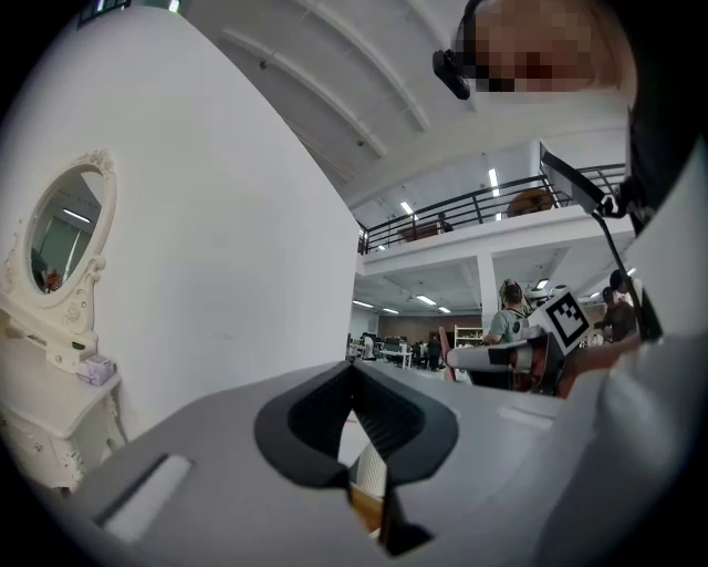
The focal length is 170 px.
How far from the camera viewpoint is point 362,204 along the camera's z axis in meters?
5.02

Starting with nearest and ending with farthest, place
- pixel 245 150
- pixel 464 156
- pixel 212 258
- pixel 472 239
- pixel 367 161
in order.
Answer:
pixel 212 258
pixel 245 150
pixel 472 239
pixel 464 156
pixel 367 161

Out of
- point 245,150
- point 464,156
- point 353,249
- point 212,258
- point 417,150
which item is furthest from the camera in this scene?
point 417,150

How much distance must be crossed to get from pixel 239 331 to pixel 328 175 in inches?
240.56

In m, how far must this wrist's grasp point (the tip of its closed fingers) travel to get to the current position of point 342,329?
1.10

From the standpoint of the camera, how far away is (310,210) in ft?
3.52

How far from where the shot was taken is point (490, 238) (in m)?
2.07

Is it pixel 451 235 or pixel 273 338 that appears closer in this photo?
pixel 273 338

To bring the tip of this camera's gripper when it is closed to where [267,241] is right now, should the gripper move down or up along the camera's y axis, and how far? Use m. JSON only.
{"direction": "up", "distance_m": 0.279}

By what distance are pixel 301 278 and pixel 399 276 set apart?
11.503ft

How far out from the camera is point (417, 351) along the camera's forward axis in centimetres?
623.8

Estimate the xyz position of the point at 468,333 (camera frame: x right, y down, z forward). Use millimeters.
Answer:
(4540, 1979, 5594)

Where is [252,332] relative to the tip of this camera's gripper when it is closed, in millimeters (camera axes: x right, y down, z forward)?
(-495, 191, 625)

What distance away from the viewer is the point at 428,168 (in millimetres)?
3605

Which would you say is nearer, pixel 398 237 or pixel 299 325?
pixel 299 325

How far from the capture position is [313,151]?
4291mm

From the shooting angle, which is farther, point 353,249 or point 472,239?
point 472,239

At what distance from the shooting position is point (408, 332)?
6191mm

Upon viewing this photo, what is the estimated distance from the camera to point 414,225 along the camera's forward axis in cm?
328.9

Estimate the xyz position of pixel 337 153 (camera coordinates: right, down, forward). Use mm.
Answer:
(-435, -4081, 4469)

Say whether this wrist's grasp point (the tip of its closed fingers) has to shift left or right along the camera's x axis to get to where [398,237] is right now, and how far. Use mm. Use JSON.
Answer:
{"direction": "right", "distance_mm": 1123}

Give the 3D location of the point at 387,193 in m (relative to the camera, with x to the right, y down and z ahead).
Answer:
(1.348, -3.384, 5.765)

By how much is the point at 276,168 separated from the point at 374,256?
283.2 centimetres

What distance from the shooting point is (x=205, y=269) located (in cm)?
60.6

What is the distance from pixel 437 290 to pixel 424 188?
12.092 ft

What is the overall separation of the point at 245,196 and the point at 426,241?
2806 millimetres

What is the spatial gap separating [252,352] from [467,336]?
23.678 feet
